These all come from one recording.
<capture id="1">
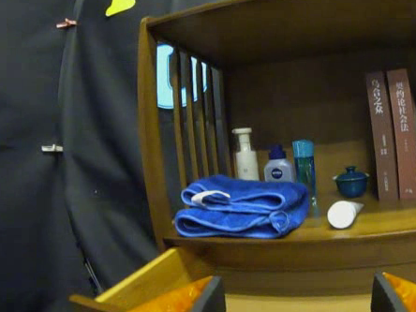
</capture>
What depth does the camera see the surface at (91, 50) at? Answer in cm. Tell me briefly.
About 133.0 centimetres.

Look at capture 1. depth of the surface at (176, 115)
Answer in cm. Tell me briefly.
53.0 centimetres from the camera.

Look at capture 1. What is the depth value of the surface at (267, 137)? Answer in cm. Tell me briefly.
Somewhere near 72.6 centimetres.

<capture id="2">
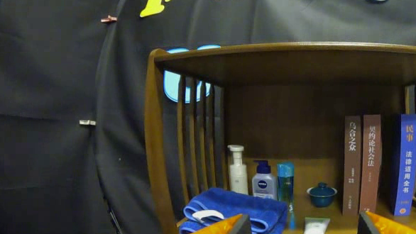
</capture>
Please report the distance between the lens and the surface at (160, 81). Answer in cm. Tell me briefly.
40.6 centimetres, roughly.

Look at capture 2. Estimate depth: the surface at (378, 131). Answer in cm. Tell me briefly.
Roughly 37.5 centimetres from the viewpoint.

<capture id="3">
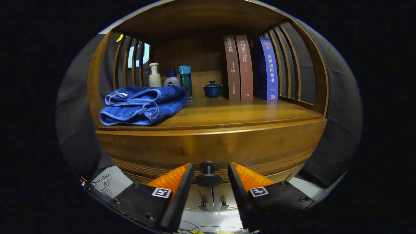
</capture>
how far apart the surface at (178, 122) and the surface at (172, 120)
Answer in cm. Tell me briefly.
~2.1 centimetres

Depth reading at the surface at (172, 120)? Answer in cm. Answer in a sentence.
I'd estimate 17.2 centimetres.

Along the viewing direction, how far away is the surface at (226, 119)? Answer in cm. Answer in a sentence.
Its depth is about 16.1 centimetres.

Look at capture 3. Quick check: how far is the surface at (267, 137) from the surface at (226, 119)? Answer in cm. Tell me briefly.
Looks like 6.9 centimetres.

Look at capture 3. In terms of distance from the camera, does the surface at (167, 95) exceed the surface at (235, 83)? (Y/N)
N

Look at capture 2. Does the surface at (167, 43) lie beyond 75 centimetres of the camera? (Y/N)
Y

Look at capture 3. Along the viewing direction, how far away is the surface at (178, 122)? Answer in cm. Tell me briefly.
Roughly 16.0 centimetres from the viewpoint.

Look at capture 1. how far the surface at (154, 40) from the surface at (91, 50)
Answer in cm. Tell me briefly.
About 106.0 centimetres apart.

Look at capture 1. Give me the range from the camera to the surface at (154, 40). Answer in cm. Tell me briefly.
Roughly 46.3 centimetres from the viewpoint.

